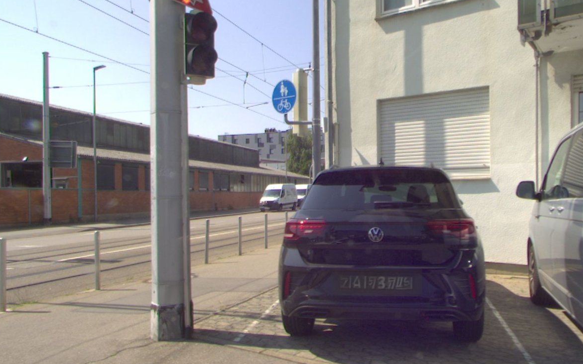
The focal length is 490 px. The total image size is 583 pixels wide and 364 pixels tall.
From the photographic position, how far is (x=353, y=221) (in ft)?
12.4

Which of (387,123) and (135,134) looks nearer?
(387,123)

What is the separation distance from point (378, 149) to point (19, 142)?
3029cm

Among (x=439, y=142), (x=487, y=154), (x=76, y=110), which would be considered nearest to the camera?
(x=487, y=154)

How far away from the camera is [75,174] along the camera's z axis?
3090cm

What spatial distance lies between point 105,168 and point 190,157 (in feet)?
99.5

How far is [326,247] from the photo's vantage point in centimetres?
379

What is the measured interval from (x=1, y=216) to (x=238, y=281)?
2276 centimetres

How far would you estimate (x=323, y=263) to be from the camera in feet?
12.4

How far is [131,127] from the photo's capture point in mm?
45054

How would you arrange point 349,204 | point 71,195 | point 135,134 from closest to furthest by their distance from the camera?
1. point 349,204
2. point 71,195
3. point 135,134

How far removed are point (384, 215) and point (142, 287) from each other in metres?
5.13

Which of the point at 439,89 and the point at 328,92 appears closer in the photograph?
the point at 439,89

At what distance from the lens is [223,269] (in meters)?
9.27

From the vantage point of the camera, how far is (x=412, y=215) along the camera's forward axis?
3711 mm

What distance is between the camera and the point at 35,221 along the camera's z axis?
2772 cm

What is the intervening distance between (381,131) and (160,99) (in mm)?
4967

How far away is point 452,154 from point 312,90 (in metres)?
2.64

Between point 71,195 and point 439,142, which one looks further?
point 71,195

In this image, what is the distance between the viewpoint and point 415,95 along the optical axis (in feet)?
26.7

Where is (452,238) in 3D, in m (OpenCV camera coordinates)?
(1.22, 0.41, 3.56)

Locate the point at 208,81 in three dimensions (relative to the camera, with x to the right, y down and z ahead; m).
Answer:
(-0.76, -0.90, 4.65)

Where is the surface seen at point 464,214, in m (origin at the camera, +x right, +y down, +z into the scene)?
(1.37, 0.25, 3.73)
